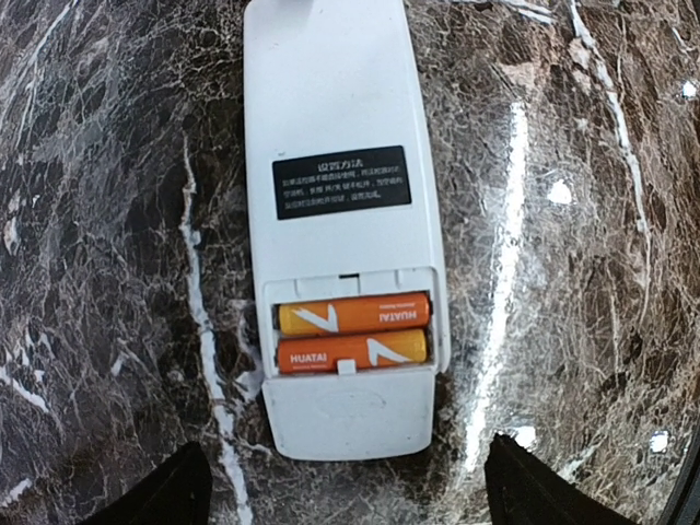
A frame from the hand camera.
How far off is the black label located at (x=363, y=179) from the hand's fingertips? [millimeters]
77

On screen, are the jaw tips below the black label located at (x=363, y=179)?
yes

